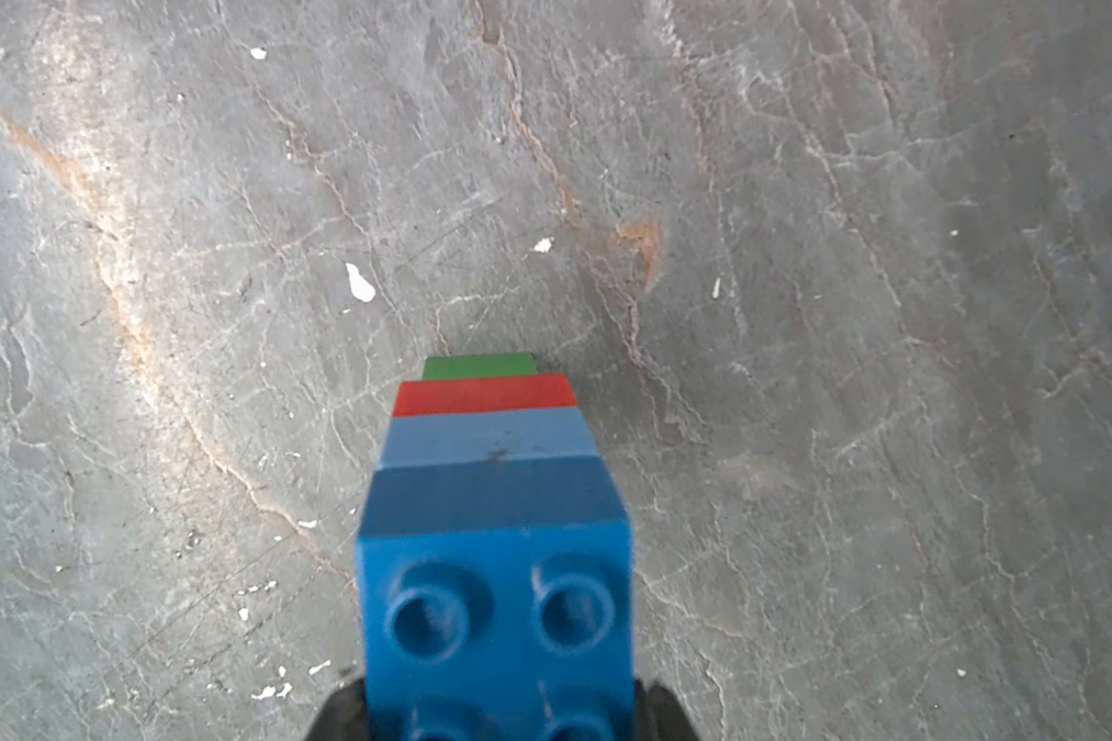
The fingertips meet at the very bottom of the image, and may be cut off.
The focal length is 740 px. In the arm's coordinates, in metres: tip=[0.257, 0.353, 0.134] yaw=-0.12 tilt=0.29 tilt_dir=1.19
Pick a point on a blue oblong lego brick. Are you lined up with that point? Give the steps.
Blue oblong lego brick: at (503, 435)
Where the gripper would land: (504, 730)
Offset right in the image ≈ 0.001 m
Offset up in the image ≈ 0.029 m
Image right, in the arm's axes = (cos(yaw), sin(yaw)) = (cos(-0.12), sin(-0.12)) = (0.993, -0.120)
Image up, in the arm's axes = (-sin(yaw), cos(yaw)) = (0.120, 0.993)
Move = offset right × image right + offset up × image up = 0.001 × (0.993, -0.120) + 0.029 × (0.120, 0.993) = (0.004, 0.029) m
Goal = tip + move = (0.257, 0.353) + (0.004, 0.029) = (0.261, 0.382) m
Distance to move = √(0.004² + 0.029²) = 0.029 m
Lined up (within 0.02 m)? 0.029 ≥ 0.02, so no
